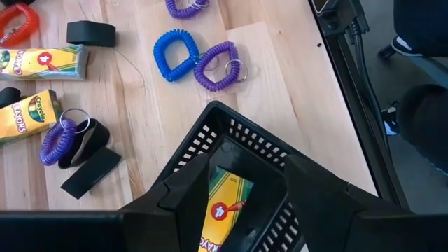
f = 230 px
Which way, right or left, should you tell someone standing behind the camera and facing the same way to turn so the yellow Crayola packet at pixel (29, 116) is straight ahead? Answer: Left.
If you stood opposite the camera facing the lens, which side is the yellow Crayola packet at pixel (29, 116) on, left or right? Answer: Right.
